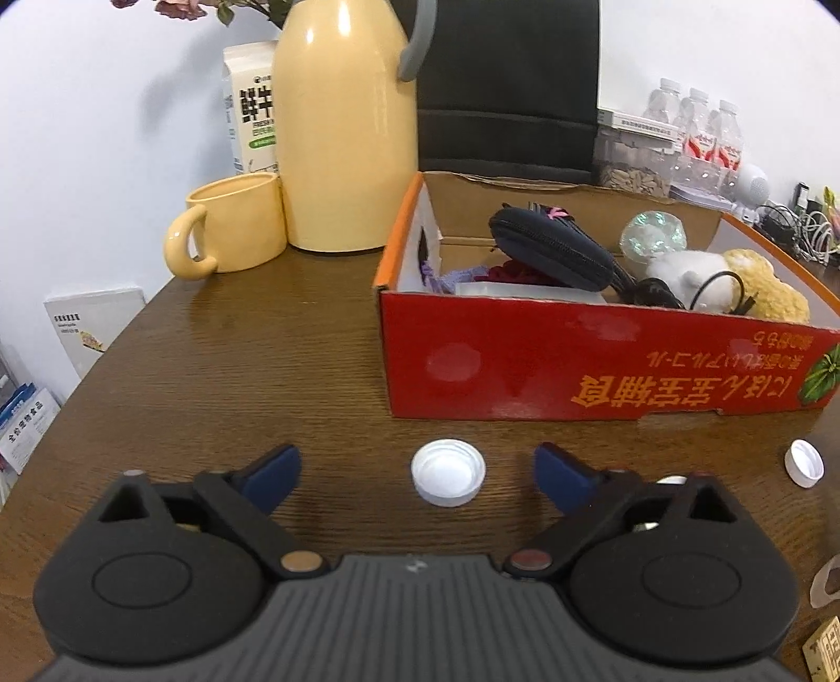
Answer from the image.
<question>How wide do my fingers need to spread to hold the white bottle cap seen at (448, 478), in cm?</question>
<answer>approximately 3.1 cm</answer>
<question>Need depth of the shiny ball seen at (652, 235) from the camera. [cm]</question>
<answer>approximately 27.8 cm</answer>
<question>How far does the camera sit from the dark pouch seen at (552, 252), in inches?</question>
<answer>approximately 7.2 in</answer>
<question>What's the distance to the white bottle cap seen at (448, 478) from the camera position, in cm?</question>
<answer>approximately 15.2 cm</answer>
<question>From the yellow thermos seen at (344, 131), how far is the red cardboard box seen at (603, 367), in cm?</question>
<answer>approximately 27.3 cm</answer>
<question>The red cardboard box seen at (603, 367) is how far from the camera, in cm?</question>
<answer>approximately 15.9 cm</answer>
